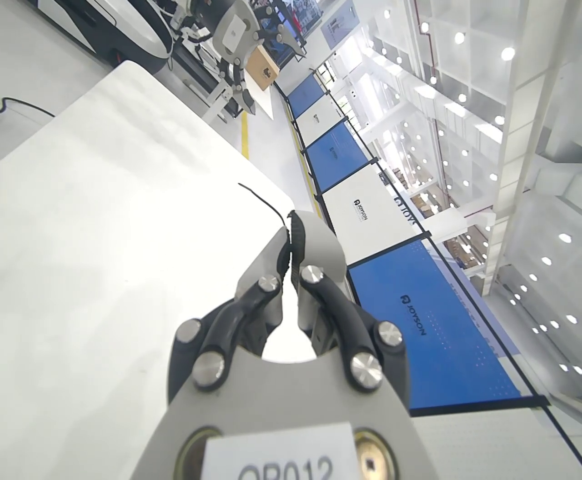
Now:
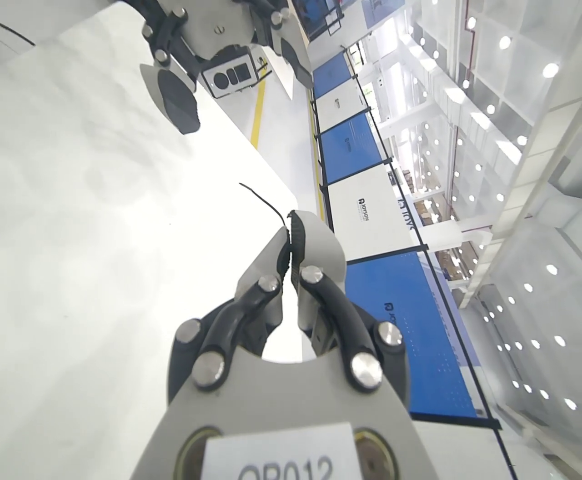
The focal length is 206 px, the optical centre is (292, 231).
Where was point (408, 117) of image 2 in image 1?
[386, 119]
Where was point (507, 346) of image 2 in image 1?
[543, 327]
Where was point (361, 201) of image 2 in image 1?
[356, 202]
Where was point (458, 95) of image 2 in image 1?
[428, 91]
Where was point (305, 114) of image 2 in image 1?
[288, 134]
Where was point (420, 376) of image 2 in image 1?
[454, 367]
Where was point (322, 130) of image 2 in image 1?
[306, 145]
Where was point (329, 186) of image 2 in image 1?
[323, 194]
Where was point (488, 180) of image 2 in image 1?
[477, 163]
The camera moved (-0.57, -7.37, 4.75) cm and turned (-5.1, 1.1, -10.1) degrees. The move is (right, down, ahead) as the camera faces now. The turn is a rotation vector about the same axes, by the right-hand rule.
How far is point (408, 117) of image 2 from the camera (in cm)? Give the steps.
Same point in image 1: (386, 119)
Lens distortion: small
Without the rotation = (386, 119) rotated by (5.1, -1.1, 10.1) degrees = (406, 114)
Shift in y = 114 - 117 = -3 px, too small to triangulate
Depth ≈ 527.2 cm
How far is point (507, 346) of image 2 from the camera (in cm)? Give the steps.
Same point in image 1: (543, 327)
Lens distortion: small
Without the rotation = (543, 327) rotated by (5.1, -1.1, 10.1) degrees = (505, 343)
Shift in y = 343 - 346 = -3 px, too small to triangulate
Depth ≈ 547.5 cm
